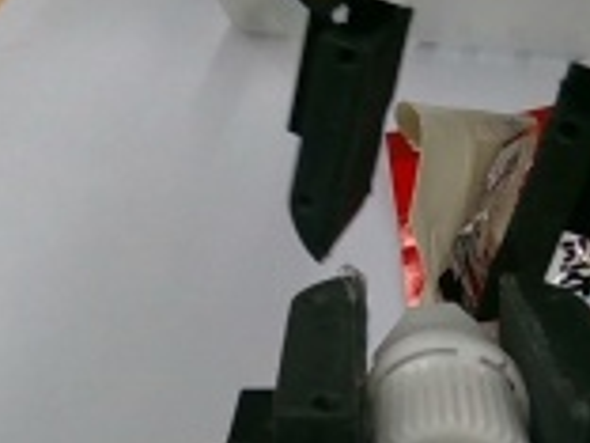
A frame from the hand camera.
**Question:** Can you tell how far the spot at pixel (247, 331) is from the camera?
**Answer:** around 33.3 cm

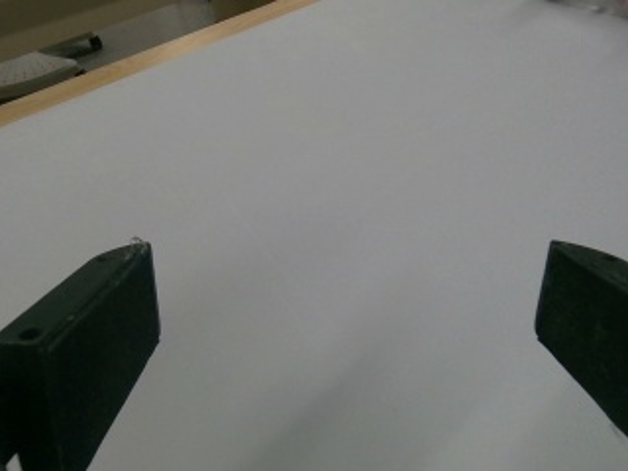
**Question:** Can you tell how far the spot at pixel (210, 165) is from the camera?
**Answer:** around 26.2 cm

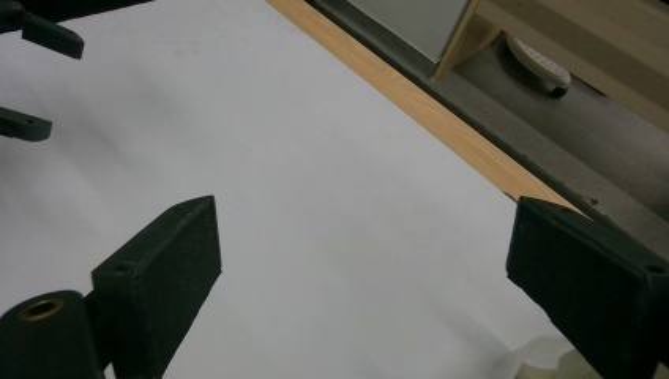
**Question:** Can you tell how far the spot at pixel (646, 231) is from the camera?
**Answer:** around 127.5 cm

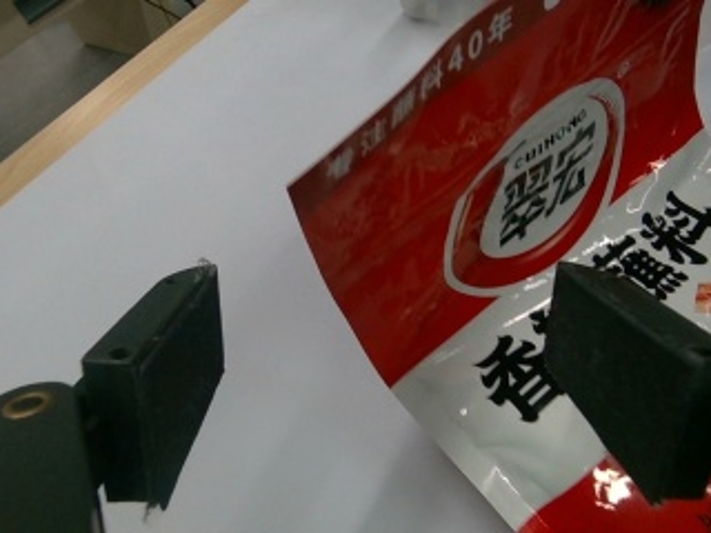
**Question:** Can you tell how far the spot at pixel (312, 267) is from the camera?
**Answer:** around 25.1 cm

